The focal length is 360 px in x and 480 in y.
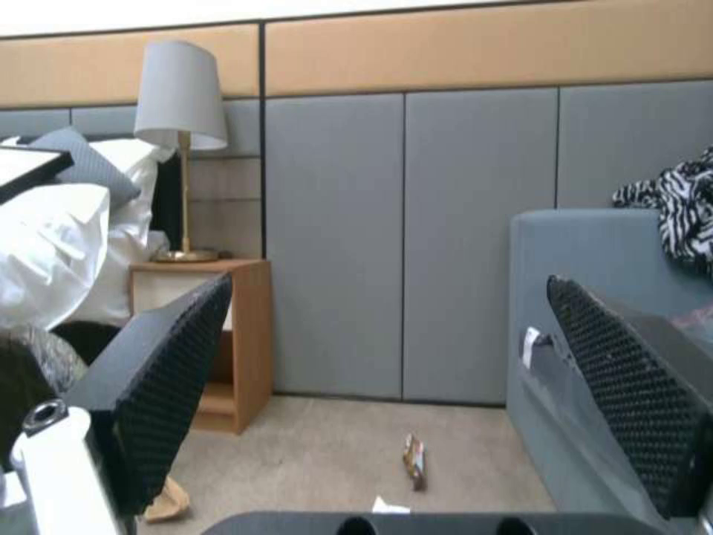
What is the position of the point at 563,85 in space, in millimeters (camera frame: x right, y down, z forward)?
(735, -492, 1262)

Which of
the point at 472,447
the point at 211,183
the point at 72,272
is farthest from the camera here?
the point at 211,183

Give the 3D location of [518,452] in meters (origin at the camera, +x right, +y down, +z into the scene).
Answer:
(0.522, 0.442, 1.150)

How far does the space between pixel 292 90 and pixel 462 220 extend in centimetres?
77.0

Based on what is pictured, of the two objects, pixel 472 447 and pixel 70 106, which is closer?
pixel 472 447

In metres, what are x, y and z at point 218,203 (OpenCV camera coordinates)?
(-0.586, -0.212, 1.527)

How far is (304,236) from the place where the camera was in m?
1.480

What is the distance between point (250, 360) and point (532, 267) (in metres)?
1.014

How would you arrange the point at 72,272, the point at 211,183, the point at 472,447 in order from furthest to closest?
the point at 211,183 > the point at 472,447 > the point at 72,272

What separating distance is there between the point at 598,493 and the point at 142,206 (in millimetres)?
1503

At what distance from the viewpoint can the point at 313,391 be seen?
5.087 feet

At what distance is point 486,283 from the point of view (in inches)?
54.26

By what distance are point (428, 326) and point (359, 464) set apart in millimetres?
523

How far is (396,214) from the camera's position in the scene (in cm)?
141.2

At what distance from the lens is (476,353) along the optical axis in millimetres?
1420

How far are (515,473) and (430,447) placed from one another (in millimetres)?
258

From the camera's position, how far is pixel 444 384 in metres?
1.462

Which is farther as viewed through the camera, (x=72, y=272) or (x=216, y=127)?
(x=216, y=127)

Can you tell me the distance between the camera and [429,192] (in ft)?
4.513

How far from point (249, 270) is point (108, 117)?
0.875 m

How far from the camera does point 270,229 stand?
1500 mm

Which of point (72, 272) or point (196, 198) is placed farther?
point (196, 198)

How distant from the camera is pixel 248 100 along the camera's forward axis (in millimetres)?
1462
